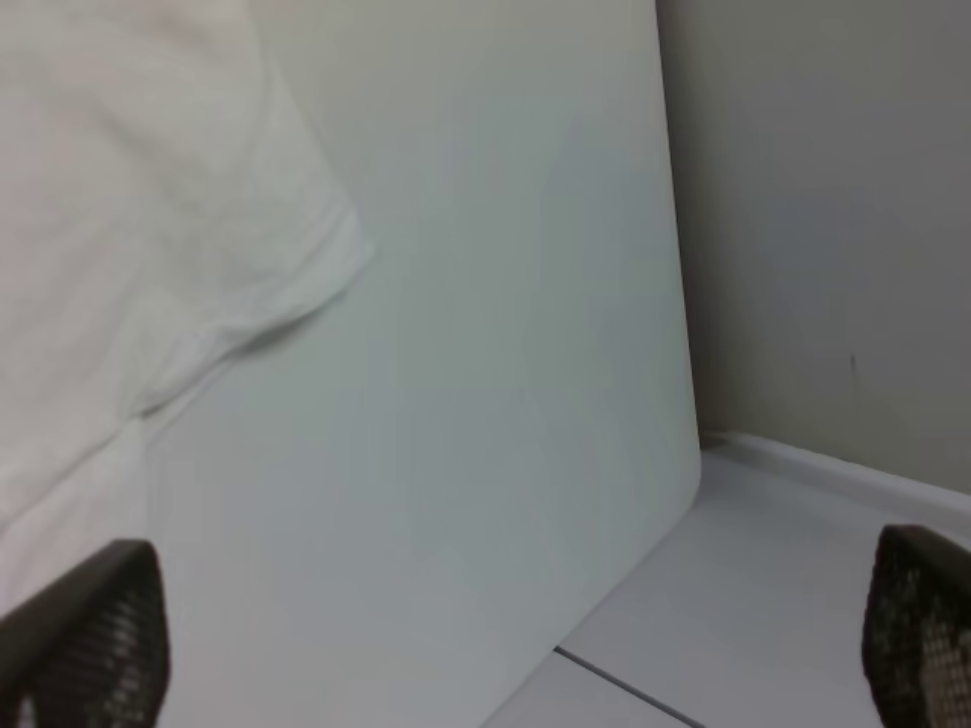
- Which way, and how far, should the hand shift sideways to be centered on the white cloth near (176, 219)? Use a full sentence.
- The side-to-side move that centers the gripper on the white cloth near (176, 219) is 10.2 centimetres left.
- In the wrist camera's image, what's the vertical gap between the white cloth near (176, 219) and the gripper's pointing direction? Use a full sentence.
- Aligning the fingers with the white cloth near (176, 219), as seen in the wrist camera, takes a vertical move of 0.6 centimetres up.
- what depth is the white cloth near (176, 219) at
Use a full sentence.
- Looking through the camera, the white cloth near (176, 219) is about 29.5 centimetres away.
